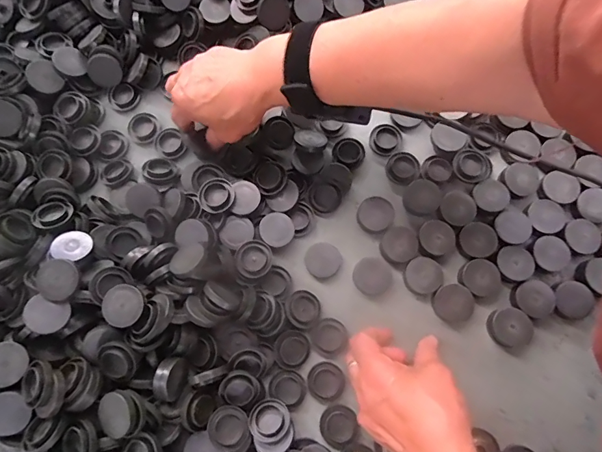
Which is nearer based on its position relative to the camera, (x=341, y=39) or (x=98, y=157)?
(x=341, y=39)

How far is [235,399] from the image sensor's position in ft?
1.128

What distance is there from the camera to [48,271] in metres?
0.320

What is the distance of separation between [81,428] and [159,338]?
8.3cm

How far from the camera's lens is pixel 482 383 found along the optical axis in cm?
36.6

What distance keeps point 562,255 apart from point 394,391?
0.203 metres

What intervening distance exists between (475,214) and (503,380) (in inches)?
5.89

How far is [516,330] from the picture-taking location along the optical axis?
0.358 m

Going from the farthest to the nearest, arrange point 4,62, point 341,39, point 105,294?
point 4,62 → point 105,294 → point 341,39

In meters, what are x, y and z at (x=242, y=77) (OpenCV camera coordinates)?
(-0.045, -0.114, 0.310)

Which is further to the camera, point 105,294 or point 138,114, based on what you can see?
point 138,114

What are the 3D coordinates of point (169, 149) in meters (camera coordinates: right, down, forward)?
(-0.133, -0.077, 0.408)

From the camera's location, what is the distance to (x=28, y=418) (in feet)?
1.014

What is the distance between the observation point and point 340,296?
1.246 ft

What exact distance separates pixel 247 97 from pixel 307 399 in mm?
259

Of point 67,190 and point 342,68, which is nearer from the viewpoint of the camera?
point 342,68

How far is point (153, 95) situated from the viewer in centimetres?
42.9

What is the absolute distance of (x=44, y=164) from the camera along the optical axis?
14.91 inches

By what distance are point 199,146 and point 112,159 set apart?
0.322 feet

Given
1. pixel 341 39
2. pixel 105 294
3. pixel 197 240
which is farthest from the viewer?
pixel 197 240

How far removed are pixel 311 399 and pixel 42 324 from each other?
0.750 feet

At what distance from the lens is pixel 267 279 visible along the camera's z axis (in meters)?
0.379

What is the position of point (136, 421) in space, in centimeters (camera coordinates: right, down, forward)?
(-12.5, 14.8, 30.8)
